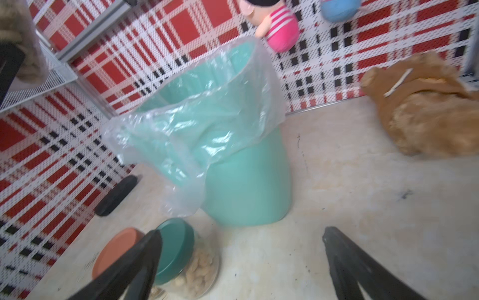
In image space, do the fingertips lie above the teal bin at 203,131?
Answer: no
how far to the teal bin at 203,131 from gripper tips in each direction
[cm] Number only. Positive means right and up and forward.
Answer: -4.1, 2.2, 10.3
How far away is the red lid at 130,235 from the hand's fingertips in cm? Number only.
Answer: 29.2
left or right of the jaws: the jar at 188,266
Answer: left
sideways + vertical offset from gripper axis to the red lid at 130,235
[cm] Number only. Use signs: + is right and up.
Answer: -19.5, -17.1
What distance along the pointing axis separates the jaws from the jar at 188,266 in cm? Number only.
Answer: 8.4
